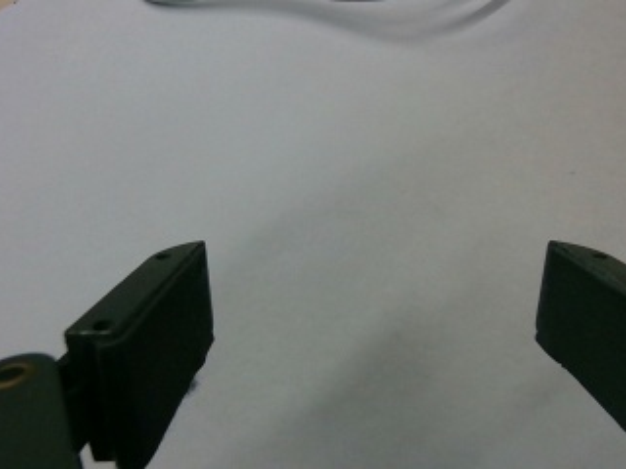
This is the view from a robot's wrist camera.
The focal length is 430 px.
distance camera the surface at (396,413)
13.6 cm
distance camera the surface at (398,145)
18.6 cm
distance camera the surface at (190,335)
8.7 cm
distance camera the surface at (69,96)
26.0 cm
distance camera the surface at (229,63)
24.0 cm
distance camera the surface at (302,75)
22.2 cm
